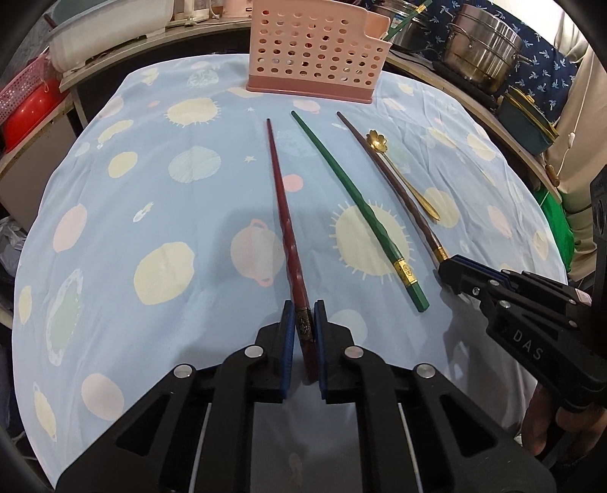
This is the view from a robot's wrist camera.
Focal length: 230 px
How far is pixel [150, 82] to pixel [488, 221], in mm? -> ~516 mm
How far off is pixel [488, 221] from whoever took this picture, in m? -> ~0.205 m
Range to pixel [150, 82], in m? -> ~0.242 m
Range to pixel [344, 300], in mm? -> ~139 mm
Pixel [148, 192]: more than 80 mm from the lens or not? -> Yes
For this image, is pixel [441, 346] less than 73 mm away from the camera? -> No
